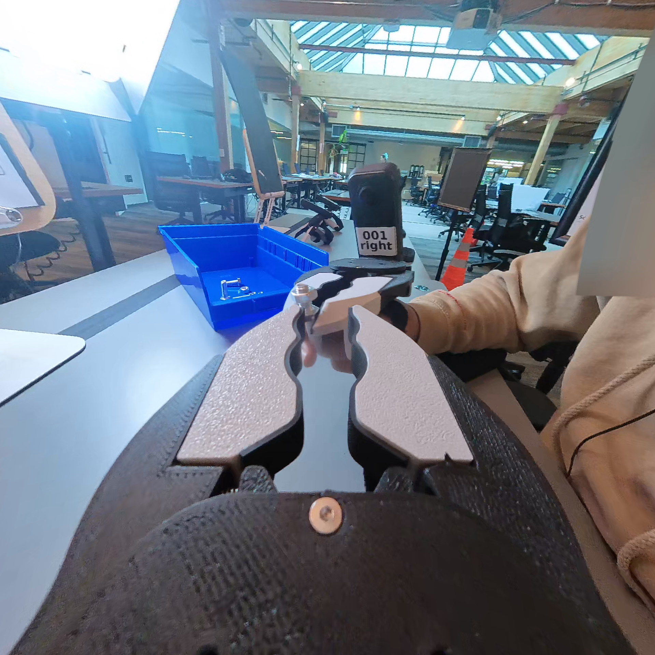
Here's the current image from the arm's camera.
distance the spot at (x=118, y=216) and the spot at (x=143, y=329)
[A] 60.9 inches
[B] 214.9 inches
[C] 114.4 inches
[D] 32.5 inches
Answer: [B] 214.9 inches
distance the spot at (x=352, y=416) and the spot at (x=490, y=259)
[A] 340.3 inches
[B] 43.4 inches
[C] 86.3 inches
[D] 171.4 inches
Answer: [D] 171.4 inches
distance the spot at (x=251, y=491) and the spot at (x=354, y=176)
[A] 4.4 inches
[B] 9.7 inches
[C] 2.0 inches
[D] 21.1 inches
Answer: [B] 9.7 inches
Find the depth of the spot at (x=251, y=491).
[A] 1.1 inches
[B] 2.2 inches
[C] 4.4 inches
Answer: [B] 2.2 inches
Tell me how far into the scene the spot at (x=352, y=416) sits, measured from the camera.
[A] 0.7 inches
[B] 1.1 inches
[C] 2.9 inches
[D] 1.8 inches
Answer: [C] 2.9 inches
